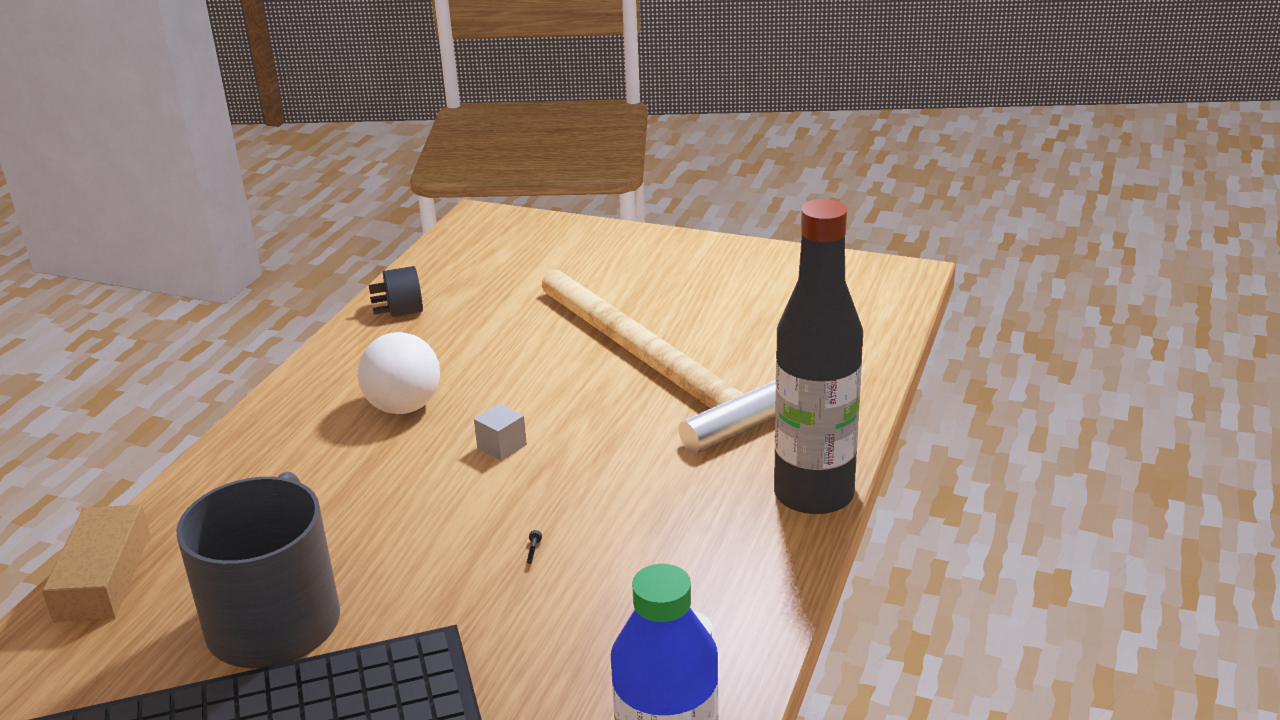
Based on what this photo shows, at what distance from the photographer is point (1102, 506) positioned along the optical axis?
2403mm

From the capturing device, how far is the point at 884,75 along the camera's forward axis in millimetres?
3961

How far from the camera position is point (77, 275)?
10.744 ft

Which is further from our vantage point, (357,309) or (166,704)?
(357,309)

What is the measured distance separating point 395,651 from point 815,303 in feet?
1.169

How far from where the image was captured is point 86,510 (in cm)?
99.1

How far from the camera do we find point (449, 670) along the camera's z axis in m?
0.857

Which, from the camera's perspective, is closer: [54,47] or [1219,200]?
[54,47]

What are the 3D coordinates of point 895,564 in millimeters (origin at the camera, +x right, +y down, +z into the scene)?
(426, 341, 2293)

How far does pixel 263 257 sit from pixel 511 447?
2.435 m

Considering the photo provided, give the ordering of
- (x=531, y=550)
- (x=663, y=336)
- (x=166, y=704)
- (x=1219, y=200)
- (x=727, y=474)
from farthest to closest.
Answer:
(x=1219, y=200) > (x=663, y=336) > (x=727, y=474) > (x=531, y=550) > (x=166, y=704)

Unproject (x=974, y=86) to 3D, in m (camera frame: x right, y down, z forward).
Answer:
(0.967, -0.790, 3.970)

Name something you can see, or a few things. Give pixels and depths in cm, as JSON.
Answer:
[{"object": "ball", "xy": [398, 373], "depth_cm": 109.4}, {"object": "cube", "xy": [500, 431], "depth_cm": 106.1}]

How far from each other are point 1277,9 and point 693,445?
3.420 m

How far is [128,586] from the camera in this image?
96.0cm

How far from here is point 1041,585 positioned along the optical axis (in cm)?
223.5

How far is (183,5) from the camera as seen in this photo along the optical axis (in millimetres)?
2856

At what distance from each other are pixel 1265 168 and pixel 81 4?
288.7cm
